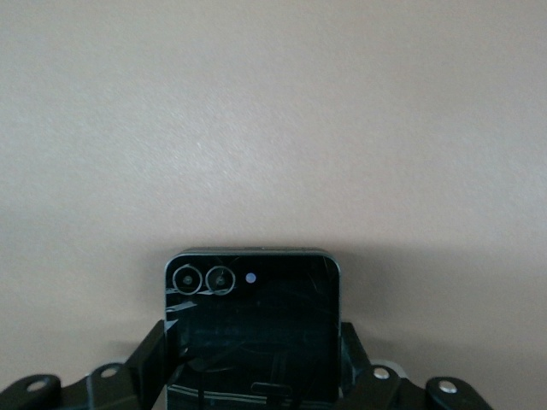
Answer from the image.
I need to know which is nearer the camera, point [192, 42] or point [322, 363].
Point [322, 363].
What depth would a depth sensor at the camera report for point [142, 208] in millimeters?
153 mm.
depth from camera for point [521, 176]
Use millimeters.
158 mm.
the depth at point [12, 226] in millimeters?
151 mm.
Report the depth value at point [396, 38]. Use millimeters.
156 mm.
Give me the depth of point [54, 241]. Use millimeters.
151 mm.
